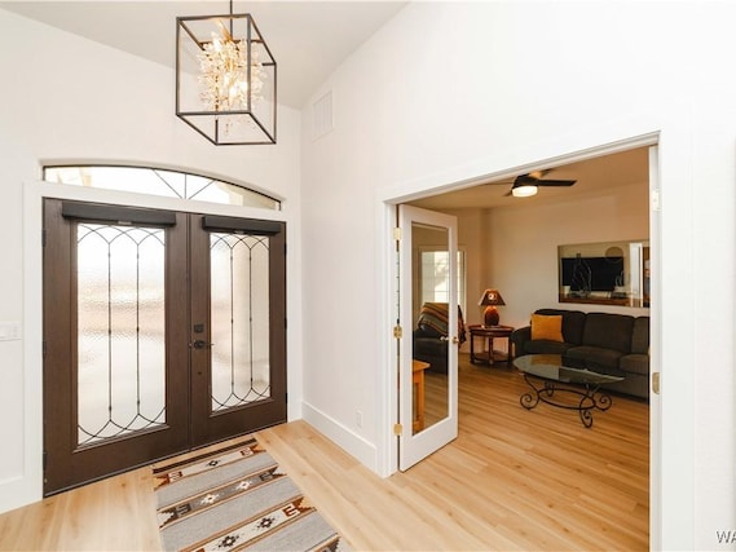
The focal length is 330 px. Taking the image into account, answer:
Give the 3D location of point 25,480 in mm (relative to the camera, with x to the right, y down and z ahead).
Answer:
(-2371, 1414, 2326)

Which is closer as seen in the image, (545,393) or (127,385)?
(127,385)

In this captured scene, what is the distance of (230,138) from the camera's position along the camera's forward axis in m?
3.20

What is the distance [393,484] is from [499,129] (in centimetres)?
255

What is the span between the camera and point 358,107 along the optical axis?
2.84 meters

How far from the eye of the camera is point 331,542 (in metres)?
1.96

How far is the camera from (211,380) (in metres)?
3.14

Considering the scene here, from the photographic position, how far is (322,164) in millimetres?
3299

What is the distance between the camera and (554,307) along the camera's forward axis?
565 cm

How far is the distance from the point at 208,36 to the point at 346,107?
1.17m

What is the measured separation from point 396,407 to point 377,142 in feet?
7.03

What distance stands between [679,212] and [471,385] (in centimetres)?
401

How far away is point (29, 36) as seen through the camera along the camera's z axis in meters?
2.40

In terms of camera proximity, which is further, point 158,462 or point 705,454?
point 158,462

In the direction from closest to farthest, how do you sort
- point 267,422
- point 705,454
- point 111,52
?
point 705,454, point 111,52, point 267,422

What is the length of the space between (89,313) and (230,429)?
1.60 m

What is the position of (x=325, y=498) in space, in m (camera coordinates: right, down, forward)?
(-0.30, 1.58, 2.35)

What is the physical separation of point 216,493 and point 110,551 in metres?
0.63

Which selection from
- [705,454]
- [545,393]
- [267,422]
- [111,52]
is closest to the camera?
[705,454]

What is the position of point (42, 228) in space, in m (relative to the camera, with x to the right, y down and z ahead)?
(-2.34, -0.35, 2.41)

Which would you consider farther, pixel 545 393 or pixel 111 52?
pixel 545 393

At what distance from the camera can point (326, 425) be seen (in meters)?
3.24

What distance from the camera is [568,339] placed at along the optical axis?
5.02 m
